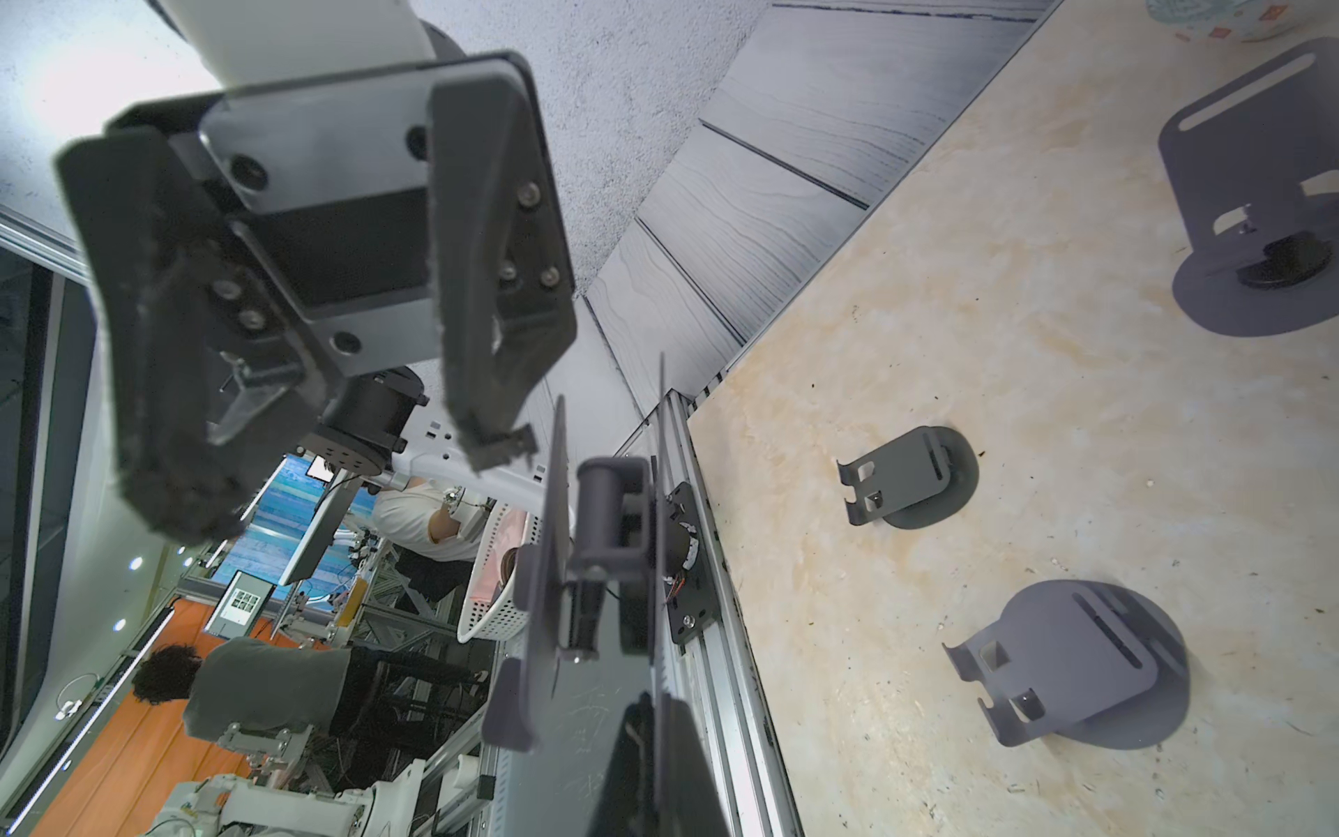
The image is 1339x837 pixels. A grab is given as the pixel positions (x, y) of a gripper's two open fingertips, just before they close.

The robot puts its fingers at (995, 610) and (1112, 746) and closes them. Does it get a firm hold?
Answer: Yes

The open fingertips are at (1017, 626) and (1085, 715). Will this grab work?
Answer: No

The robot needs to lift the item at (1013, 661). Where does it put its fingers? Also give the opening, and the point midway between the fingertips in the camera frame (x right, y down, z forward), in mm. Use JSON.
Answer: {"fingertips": [[999, 601], [1116, 746]], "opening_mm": 82, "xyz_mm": [227, 119, 271]}

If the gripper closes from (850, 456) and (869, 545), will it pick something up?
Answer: Yes

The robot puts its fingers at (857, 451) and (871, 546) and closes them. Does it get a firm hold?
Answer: Yes

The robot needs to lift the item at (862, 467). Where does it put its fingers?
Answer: [[900, 431], [922, 529]]

